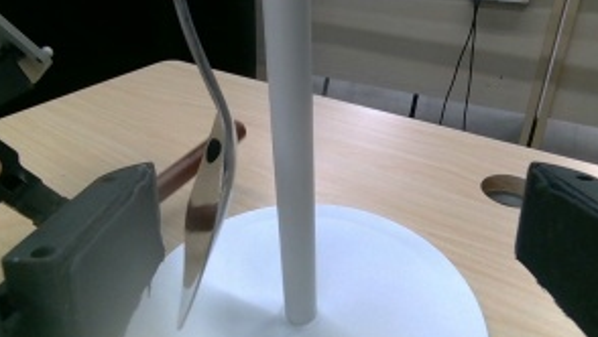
Question: From this vantage point, how far off is the spot at pixel x=588, y=315 (inches)?
Answer: about 3.1 in

Question: How distant is the spot at pixel x=448, y=208 from the spot at pixel x=444, y=92 (inches)?
Answer: about 48.6 in

Question: How far off is the spot at pixel x=348, y=78 from the spot at pixel x=470, y=327 (inches)?
Answer: about 58.9 in

Question: From where this photo was taken, how far away is the spot at pixel x=448, y=208 (inches)?
Answer: about 14.0 in

